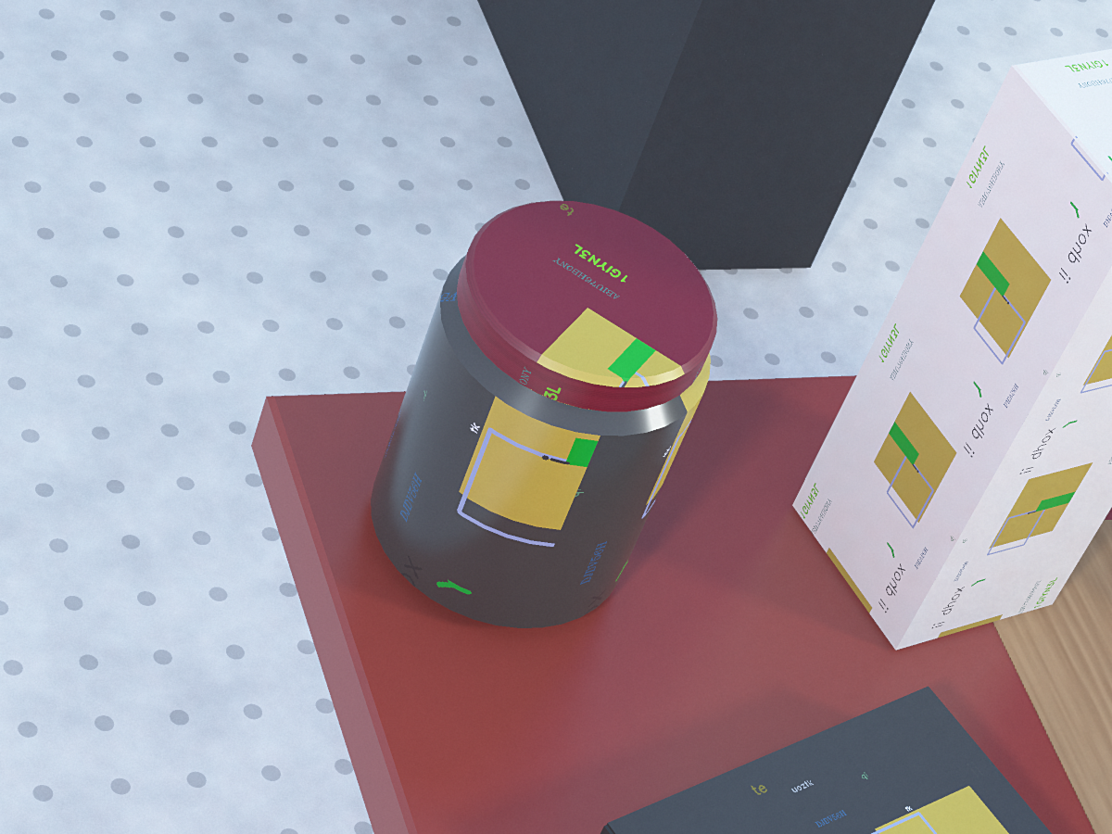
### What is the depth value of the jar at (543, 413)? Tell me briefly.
I'd say 92 centimetres.

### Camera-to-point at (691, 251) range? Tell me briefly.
Depth: 218 centimetres.

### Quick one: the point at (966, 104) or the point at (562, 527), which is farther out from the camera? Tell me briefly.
The more distant is the point at (966, 104).

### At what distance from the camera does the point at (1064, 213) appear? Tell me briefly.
Around 92 centimetres.

